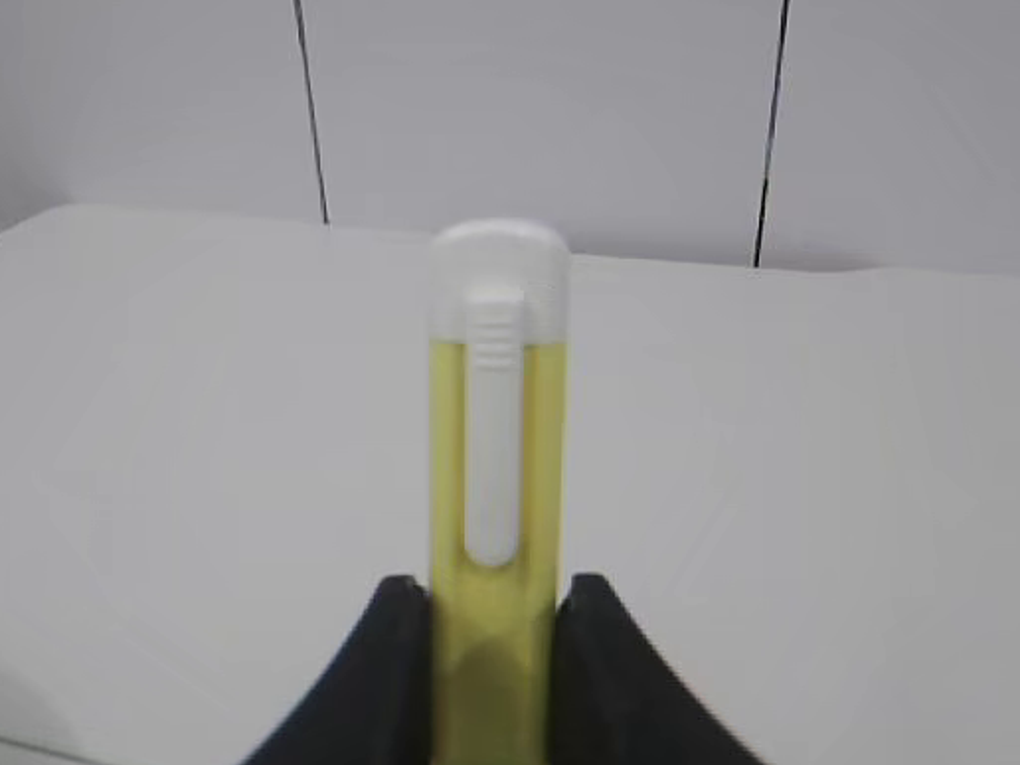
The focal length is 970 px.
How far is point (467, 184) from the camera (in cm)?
91.1
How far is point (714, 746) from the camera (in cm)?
8.0
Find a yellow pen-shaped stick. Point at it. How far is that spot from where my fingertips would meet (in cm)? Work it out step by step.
Where the fingertips would meet: at (486, 603), depth ~ 12.1 cm
Yellow pen-shaped stick: at (499, 295), depth ~ 10.3 cm
Ahead = object depth - fingertip depth = 10.3 - 12.1 = -1.8 cm
Right of the fingertips ~ 0.2 cm
Down from the fingertips ~ -3.7 cm
Distance = sqrt(ahead**2 + right**2 + down**2) = sqrt((-1.8)**2 + 0.2**2 + (-3.7)**2) = 4.1 cm
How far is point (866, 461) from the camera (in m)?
0.559
